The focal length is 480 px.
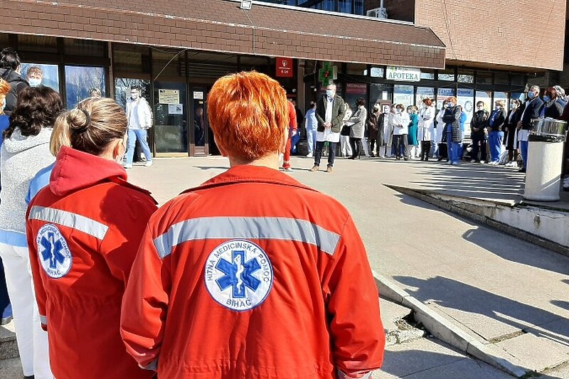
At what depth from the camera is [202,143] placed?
569 inches

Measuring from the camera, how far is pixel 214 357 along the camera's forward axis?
1.46m

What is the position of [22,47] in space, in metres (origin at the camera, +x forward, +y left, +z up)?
(11.55, 6.35, 3.43)

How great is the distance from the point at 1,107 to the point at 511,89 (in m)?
20.2

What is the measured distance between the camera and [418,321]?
171 inches

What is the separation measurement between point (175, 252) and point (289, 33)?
37.6ft

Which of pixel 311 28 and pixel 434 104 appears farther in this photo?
pixel 434 104

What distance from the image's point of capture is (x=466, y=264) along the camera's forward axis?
559 centimetres

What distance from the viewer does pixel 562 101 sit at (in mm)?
9047

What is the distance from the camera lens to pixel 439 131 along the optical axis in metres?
13.9

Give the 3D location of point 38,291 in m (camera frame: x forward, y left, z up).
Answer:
(2.12, 1.09, -0.46)

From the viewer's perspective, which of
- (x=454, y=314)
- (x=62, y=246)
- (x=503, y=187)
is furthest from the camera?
(x=503, y=187)

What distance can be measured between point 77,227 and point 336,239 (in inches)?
39.4

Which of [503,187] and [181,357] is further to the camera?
[503,187]

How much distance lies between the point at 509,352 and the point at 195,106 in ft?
38.9

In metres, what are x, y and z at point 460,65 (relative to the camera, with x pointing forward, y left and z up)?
(17.97, -6.64, 4.69)

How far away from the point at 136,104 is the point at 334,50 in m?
5.62

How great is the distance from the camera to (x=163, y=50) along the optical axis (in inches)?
520

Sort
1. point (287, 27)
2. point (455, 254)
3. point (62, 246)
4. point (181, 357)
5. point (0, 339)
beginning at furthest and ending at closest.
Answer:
point (287, 27)
point (455, 254)
point (0, 339)
point (62, 246)
point (181, 357)

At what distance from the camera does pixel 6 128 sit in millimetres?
3119

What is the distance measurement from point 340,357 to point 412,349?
2697 mm

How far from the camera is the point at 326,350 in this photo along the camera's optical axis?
1.52 meters

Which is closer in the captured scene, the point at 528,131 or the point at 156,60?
the point at 528,131
